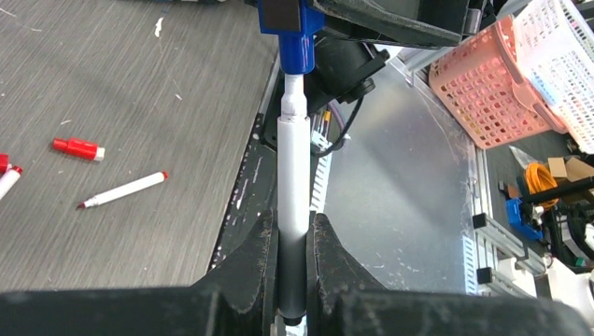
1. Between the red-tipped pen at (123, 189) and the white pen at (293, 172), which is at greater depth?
the red-tipped pen
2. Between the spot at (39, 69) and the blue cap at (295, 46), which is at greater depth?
the spot at (39, 69)
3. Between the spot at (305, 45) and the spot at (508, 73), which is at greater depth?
the spot at (508, 73)
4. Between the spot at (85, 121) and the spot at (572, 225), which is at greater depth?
the spot at (572, 225)
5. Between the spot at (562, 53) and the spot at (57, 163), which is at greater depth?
the spot at (562, 53)
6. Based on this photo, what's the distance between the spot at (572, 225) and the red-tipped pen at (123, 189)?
approximately 404.7 cm
